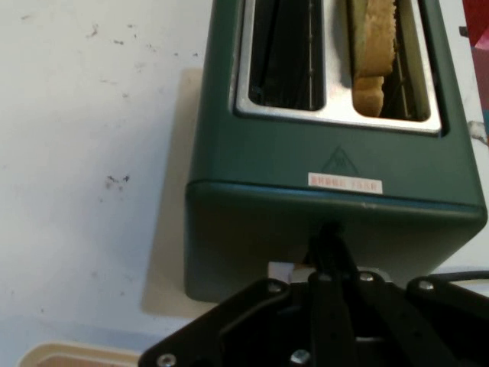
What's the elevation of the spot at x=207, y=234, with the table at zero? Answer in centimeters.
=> 12.5 centimetres
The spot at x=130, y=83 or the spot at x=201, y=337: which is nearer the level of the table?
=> the spot at x=130, y=83
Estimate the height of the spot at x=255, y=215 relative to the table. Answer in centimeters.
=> 14.8 centimetres
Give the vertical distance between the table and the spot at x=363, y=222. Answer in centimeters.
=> 15.1 centimetres
